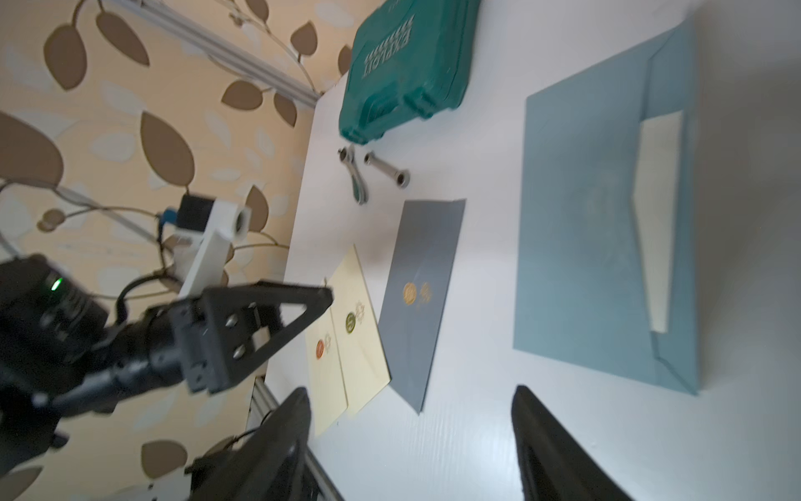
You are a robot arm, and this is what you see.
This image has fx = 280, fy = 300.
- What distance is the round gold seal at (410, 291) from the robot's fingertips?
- 245 millimetres
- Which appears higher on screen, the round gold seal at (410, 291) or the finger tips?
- the round gold seal at (410, 291)
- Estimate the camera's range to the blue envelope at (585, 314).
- 199 millimetres
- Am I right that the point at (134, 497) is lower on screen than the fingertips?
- yes
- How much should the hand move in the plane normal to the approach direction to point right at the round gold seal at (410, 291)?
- 2 millimetres to the right, 110 millimetres down
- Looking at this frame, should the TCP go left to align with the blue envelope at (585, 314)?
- no
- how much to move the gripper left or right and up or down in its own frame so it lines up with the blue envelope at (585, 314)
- 125 millimetres to the right, 42 millimetres down
